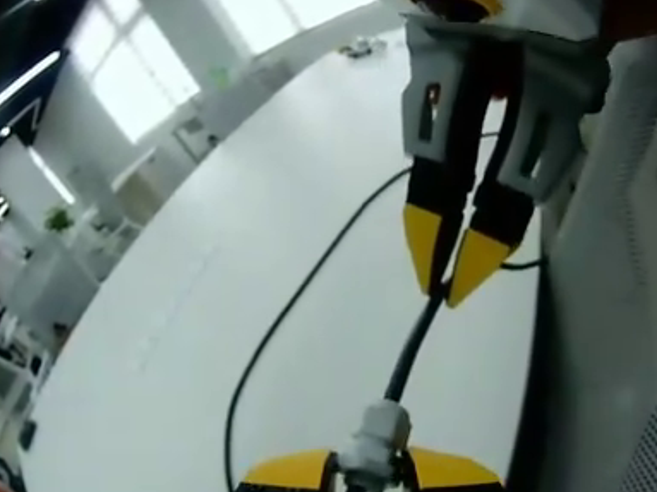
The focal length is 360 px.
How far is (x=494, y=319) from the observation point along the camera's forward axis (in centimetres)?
29.5

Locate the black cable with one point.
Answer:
(414,345)

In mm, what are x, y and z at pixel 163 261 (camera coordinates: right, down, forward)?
(-402, 28, 821)

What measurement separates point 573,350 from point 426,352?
0.434ft

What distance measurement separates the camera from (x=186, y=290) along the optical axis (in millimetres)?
644

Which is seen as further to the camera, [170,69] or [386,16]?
[170,69]

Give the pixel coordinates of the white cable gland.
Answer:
[374,441]

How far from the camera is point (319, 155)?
0.769m

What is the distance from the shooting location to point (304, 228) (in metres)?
0.574

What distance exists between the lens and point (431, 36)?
13.2cm

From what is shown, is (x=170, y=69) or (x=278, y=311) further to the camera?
(x=170, y=69)

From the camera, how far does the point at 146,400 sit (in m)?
0.473

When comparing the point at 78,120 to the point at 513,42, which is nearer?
the point at 513,42

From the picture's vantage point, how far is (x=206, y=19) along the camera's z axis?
2.441m

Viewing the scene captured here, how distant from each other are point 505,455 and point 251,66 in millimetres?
3026

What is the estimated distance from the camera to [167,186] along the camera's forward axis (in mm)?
3239

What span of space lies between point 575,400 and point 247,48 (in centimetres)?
302.9

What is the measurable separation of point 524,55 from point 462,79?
3.0cm

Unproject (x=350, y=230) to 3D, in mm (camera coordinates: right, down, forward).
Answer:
(31, -22, 504)
